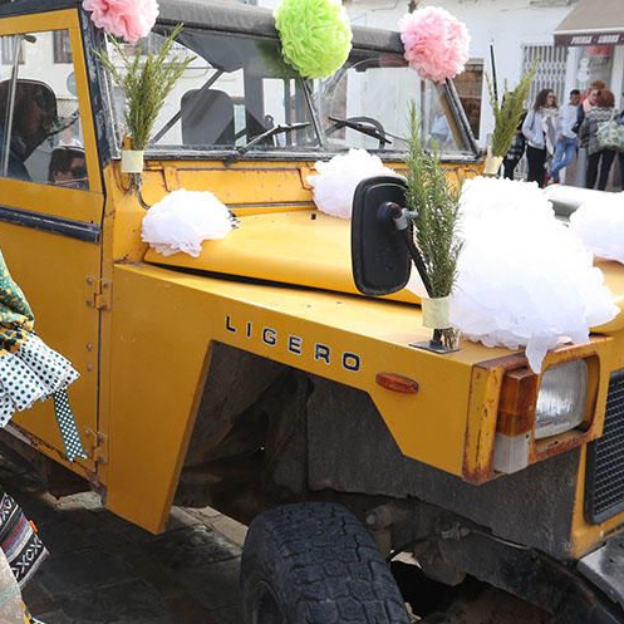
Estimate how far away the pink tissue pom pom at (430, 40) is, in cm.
394.9
